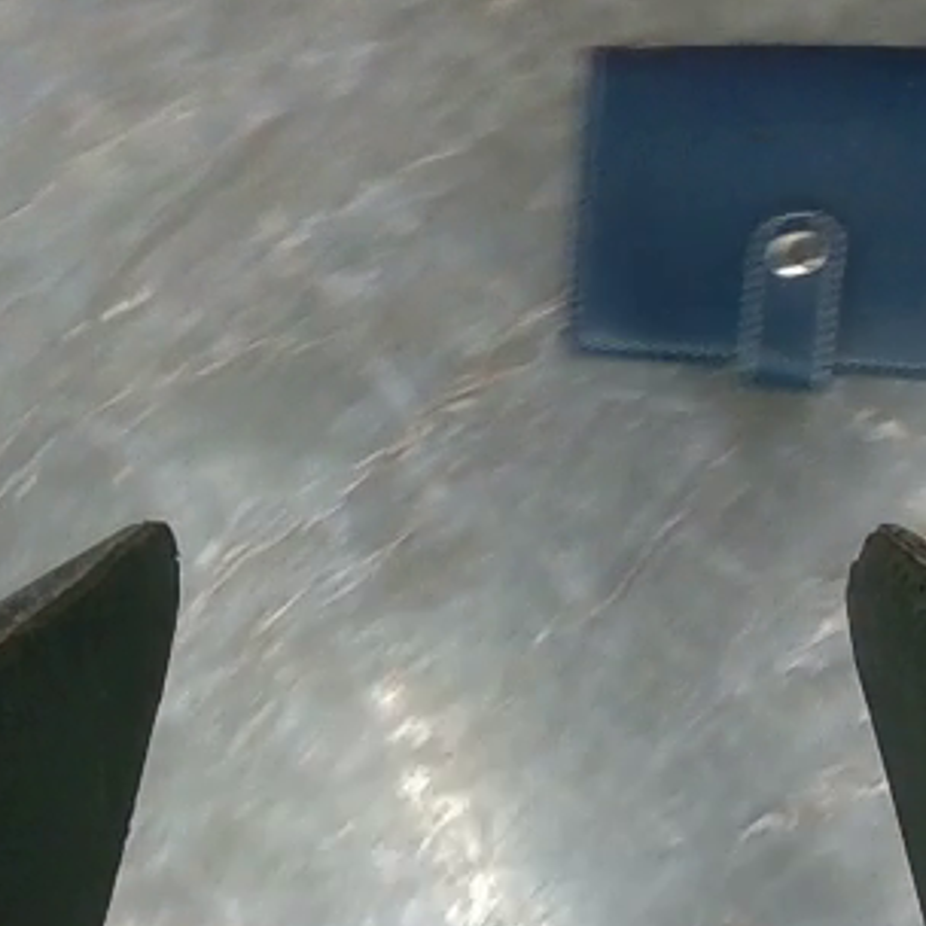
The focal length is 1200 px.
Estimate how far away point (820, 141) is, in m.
0.267
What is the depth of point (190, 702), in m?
0.316
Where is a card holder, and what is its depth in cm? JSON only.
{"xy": [805, 214], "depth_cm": 26.4}
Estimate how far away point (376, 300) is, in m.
0.311
